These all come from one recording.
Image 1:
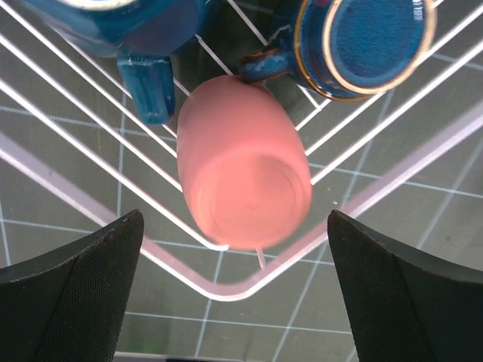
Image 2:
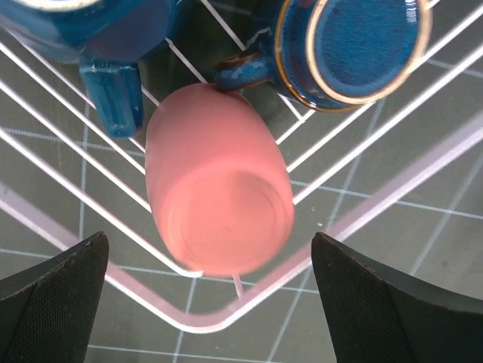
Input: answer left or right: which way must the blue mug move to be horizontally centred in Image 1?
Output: left
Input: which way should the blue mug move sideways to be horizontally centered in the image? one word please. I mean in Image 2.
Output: left
